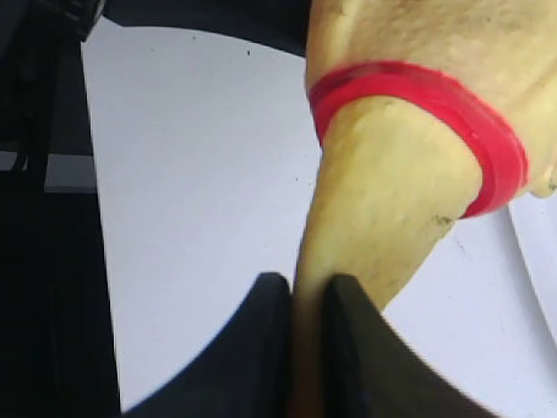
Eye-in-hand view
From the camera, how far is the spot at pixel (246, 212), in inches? I'd say 14.8 in.
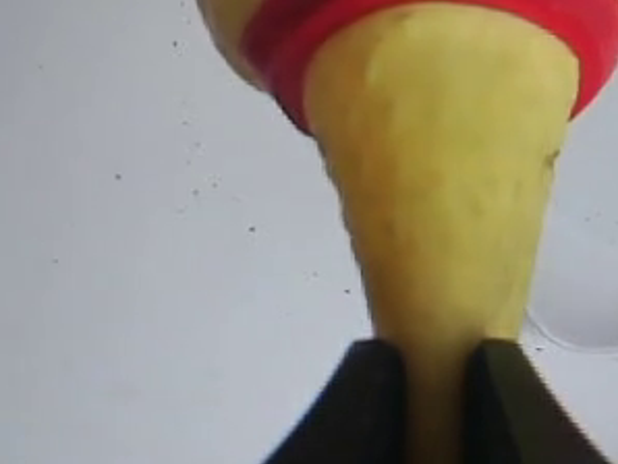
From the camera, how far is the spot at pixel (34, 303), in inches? I'd say 14.7 in.
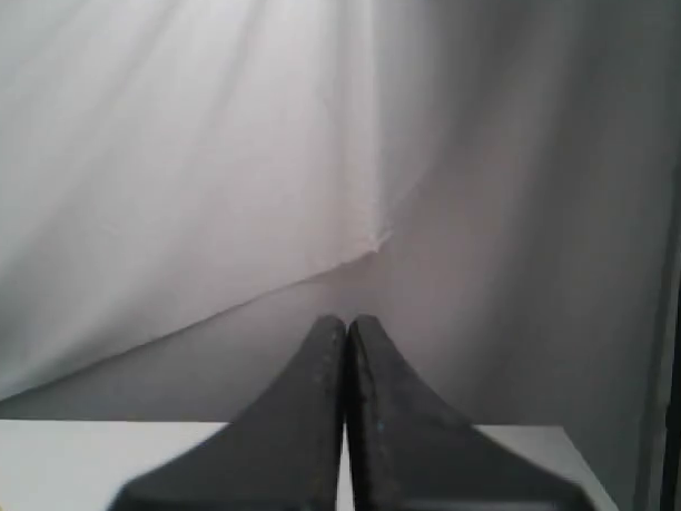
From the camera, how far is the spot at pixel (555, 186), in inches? I'd say 33.6 in.
